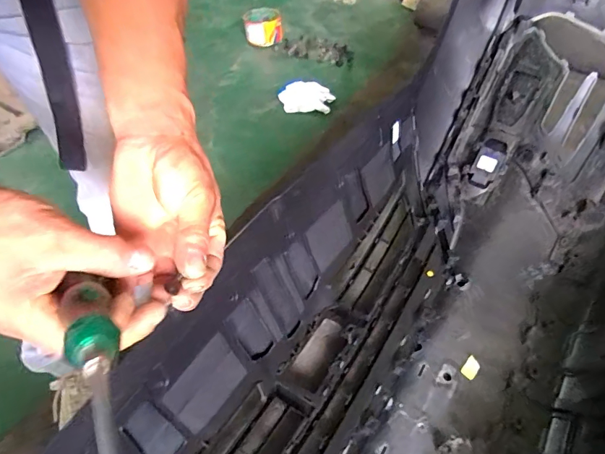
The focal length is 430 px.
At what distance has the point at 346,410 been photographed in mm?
770

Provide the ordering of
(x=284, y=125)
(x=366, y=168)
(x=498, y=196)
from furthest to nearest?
(x=284, y=125) > (x=498, y=196) > (x=366, y=168)

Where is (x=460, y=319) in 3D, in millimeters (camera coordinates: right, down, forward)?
(339, 198, 917)

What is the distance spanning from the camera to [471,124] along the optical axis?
43.72 inches

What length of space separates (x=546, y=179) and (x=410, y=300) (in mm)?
447

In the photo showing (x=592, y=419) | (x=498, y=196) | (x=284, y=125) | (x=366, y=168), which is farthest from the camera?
(x=284, y=125)

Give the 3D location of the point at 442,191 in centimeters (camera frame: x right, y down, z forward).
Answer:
(35.9, -9.2, 110.4)

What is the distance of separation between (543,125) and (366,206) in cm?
48.3

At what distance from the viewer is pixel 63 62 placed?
0.501 m

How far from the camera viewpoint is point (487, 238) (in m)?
1.024

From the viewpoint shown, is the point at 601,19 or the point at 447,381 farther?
the point at 601,19

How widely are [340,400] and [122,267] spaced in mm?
612

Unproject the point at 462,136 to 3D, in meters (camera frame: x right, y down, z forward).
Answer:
(0.418, -0.236, 1.117)

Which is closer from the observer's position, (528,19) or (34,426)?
(34,426)

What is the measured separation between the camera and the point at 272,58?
1.796m

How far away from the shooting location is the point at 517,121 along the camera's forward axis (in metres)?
1.054

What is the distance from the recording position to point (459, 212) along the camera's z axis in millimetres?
1051

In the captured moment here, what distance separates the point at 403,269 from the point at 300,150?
59.7 centimetres

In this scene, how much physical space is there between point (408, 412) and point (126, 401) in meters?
0.501

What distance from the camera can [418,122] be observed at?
111.6cm

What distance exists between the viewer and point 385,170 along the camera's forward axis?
102.3 centimetres

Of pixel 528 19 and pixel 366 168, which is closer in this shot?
pixel 366 168

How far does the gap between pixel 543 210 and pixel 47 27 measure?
1013 mm
